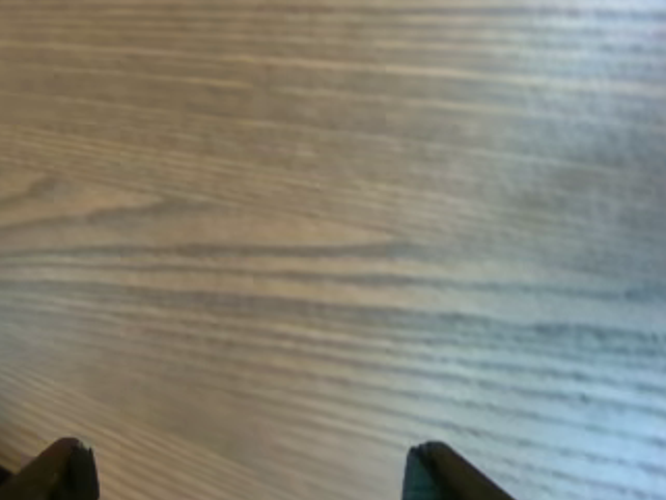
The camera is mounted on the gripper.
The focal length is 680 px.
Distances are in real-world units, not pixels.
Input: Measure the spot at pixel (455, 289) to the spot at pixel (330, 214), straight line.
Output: 5.0 cm
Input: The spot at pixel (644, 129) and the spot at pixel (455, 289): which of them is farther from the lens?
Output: The spot at pixel (455, 289)
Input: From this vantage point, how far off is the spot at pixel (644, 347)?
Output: 20.6 cm
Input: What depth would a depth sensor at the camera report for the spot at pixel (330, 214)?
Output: 24.2 cm
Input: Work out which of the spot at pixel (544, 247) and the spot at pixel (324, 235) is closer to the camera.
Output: The spot at pixel (544, 247)
